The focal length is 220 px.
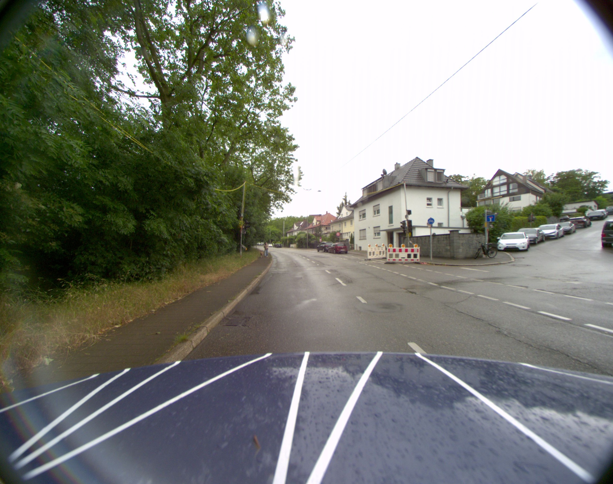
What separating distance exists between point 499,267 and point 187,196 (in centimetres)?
1500

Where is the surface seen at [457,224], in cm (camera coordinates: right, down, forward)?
(1758, -235, 2528)

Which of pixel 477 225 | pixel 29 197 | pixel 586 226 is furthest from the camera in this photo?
pixel 586 226

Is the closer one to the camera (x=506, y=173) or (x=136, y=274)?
(x=136, y=274)

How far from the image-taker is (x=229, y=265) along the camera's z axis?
10665 mm

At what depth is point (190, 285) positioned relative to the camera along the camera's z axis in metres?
6.49

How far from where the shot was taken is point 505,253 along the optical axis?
1679cm

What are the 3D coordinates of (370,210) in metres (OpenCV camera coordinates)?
(8.98, -4.88, 30.63)

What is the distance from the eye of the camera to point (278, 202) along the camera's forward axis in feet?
98.3

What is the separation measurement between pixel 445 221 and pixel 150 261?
91.4 feet

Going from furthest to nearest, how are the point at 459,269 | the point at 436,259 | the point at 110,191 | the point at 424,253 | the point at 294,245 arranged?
the point at 294,245 → the point at 424,253 → the point at 436,259 → the point at 459,269 → the point at 110,191

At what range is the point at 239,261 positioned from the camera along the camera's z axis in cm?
1410

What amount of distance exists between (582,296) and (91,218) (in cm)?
1212

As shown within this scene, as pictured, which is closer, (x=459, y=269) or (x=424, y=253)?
(x=459, y=269)

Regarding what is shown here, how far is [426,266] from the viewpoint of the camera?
1315 cm

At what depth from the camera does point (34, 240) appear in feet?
11.5

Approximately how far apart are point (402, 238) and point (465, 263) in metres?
7.34

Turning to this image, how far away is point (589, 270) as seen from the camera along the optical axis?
9354 mm

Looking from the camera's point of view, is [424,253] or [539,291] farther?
[424,253]

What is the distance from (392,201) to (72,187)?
2612 cm

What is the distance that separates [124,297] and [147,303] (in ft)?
1.60

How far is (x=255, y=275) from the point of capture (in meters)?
10.5

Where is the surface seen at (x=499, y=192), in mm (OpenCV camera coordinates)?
(46179, -12370, 51764)
